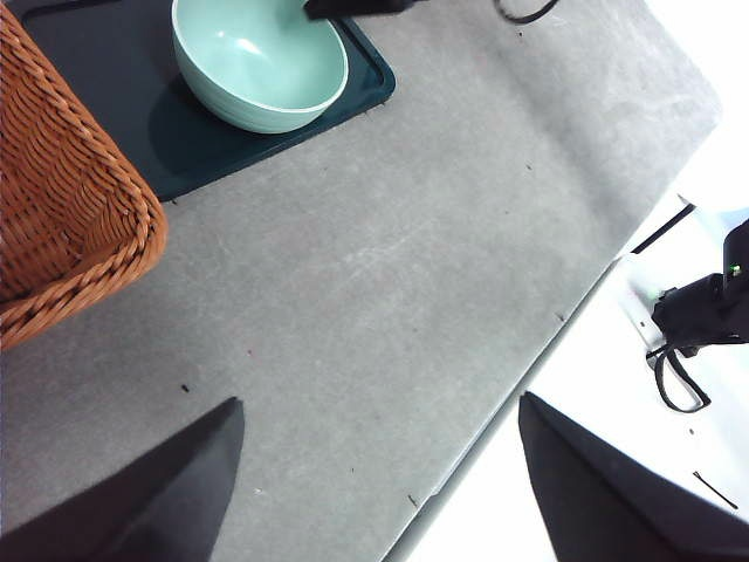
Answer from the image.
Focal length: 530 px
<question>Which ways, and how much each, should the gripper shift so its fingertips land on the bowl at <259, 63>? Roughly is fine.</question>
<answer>It's 0.10 meters to the left, 0.08 meters up and 0.35 meters forward.</answer>
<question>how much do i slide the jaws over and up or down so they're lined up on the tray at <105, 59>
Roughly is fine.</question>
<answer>Go 0.19 meters to the left and 0.09 meters up.</answer>
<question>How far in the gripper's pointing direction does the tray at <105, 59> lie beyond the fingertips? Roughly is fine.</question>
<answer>Around 0.29 meters forward.</answer>
